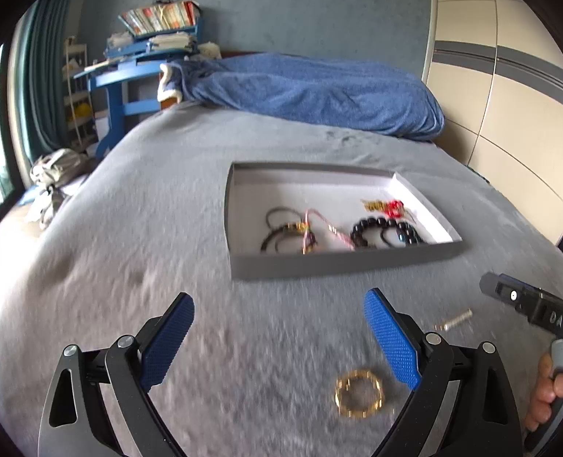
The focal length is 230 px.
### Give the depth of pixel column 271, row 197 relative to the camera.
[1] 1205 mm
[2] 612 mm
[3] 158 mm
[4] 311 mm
[4]

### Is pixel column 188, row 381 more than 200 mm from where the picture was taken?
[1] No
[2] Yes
[1]

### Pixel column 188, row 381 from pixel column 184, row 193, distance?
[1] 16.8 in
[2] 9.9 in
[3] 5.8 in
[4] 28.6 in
[2]

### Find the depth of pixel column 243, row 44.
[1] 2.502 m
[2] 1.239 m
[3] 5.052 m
[2]

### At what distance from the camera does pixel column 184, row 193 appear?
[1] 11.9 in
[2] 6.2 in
[1]

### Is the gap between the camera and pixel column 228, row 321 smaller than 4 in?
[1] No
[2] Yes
[1]

